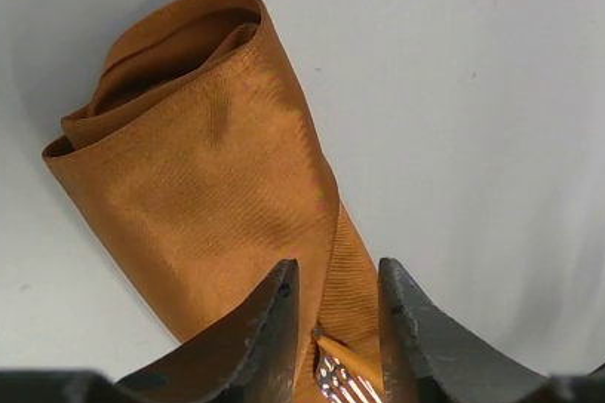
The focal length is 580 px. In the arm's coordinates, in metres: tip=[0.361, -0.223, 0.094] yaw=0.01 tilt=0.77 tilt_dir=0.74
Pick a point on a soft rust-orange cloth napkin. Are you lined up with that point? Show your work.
Soft rust-orange cloth napkin: pixel (192, 162)
Spot straight below the gripper: (240, 206)
Offset right in the image ≈ -0.016 m
Offset up in the image ≈ 0.020 m
Image right, in the arm's axes = (cos(yaw), sin(yaw)) = (cos(0.01), sin(0.01)) = (1.000, 0.010)
Image up, in the arm's axes = (-sin(yaw), cos(yaw)) = (-0.010, 1.000)
Move = offset right * image right + offset up * image up = -0.016 * (1.000, 0.010) + 0.020 * (-0.010, 1.000) = (-0.016, 0.020) m
New position = tip + move = (0.361, -0.223) + (-0.016, 0.020) = (0.345, -0.203) m
Distance to move = sqrt((-0.016)^2 + 0.020^2) = 0.026 m
Lined up (within 0.02 m)? 0.026 >= 0.02, so no
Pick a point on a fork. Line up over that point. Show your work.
Fork: pixel (349, 391)
Spot straight below the gripper: (240, 206)
Offset right in the image ≈ 0.055 m
Offset up in the image ≈ -0.115 m
Image right, in the arm's axes = (cos(yaw), sin(yaw)) = (cos(0.01), sin(0.01)) = (1.000, 0.010)
Image up, in the arm's axes = (-sin(yaw), cos(yaw)) = (-0.010, 1.000)
Move = offset right * image right + offset up * image up = 0.055 * (1.000, 0.010) + (-0.115) * (-0.010, 1.000) = (0.056, -0.114) m
New position = tip + move = (0.361, -0.223) + (0.056, -0.114) = (0.417, -0.337) m
Distance to move = sqrt(0.056^2 + (-0.114)^2) = 0.127 m
Lined up before moving (within 0.02 m)? 0.127 >= 0.02, so no
